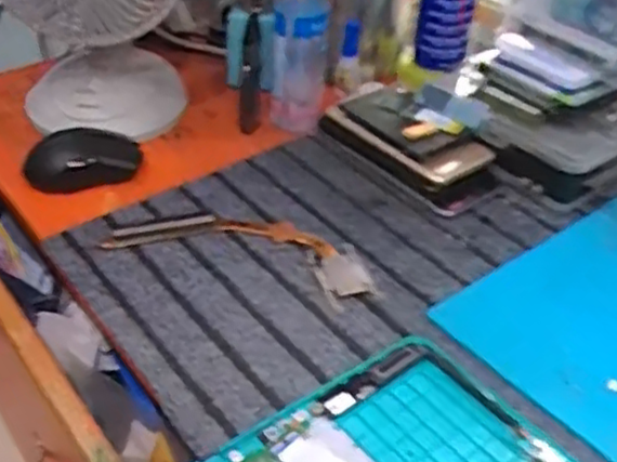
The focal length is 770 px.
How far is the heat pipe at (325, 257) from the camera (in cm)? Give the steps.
Edge pixels: (111, 229), (376, 290)
Actual size ≈ 20.9 cm
Size in pixels = sqrt((376 - 111)^2 + (290 - 229)^2) = 272 px
Depth = focal length * actual size / size in pixels = 770 * 20.9 / 272 = 59.2 cm
